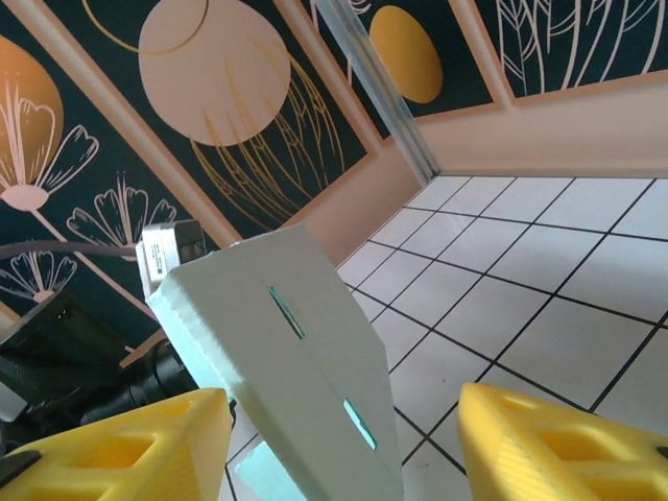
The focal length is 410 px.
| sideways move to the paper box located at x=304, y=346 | 1.4 cm left |
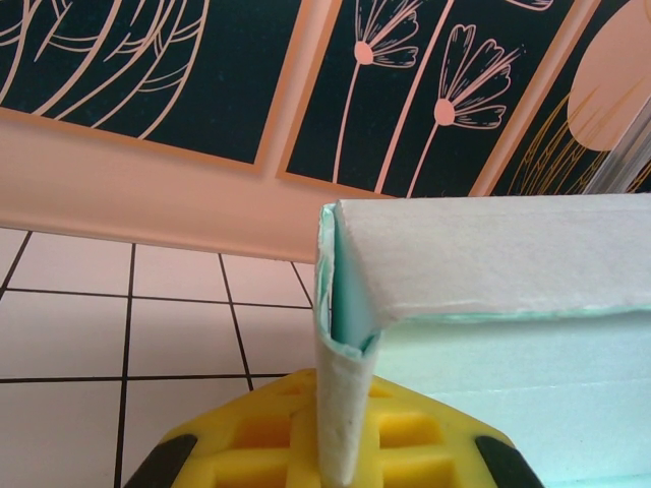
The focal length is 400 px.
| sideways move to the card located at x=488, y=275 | 2.2 cm right |
